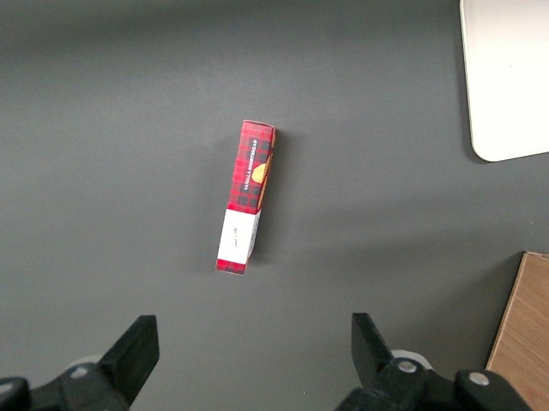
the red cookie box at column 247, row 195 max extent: 211 millimetres
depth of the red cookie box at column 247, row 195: 451 millimetres
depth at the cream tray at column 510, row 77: 488 millimetres
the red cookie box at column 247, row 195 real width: 46 millimetres
